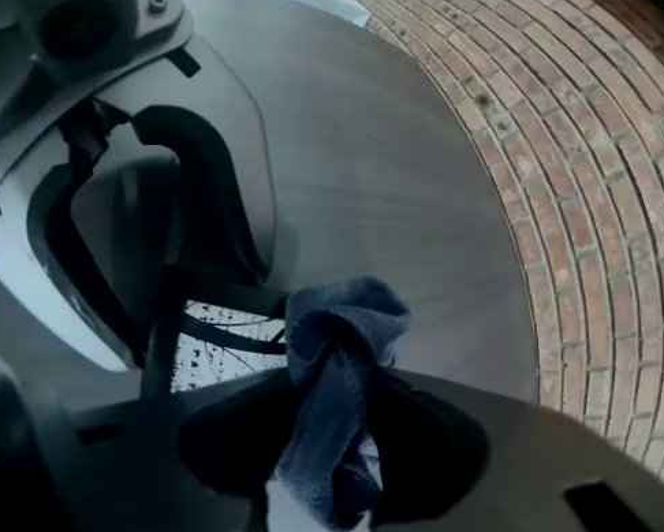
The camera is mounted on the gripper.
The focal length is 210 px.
**Tell me which of the point at [247, 357] and the point at [484, 182] sits nearer to the lens.**
Closer: the point at [247, 357]

**Tell me which of the point at [368, 266] and the cloth seen at [336, 375] sits nearer to the lens.**
Closer: the cloth seen at [336, 375]

**Tell me which of the point at [325, 215] and the point at [161, 339] sits nearer to the lens.**
Closer: the point at [161, 339]

